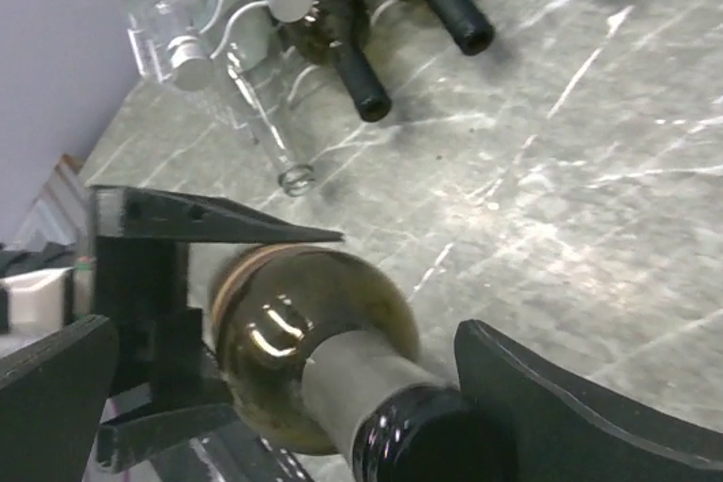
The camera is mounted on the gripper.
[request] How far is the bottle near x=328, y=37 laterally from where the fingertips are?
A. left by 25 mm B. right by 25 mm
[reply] B. right by 25 mm
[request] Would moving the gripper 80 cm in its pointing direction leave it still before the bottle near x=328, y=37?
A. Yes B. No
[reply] B. No
